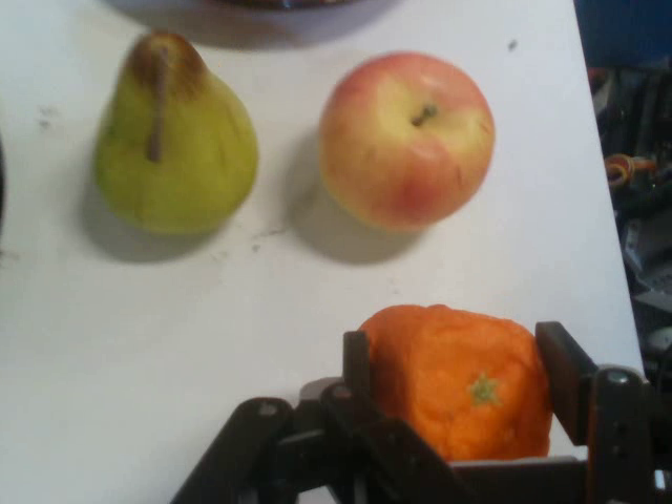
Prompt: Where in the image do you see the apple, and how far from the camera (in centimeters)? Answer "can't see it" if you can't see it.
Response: 405,140, 26.3 cm

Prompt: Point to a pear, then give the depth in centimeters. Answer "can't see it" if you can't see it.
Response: 172,138, 24.9 cm

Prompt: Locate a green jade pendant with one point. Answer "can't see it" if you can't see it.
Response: can't see it

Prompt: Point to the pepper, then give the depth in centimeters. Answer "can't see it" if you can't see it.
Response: can't see it

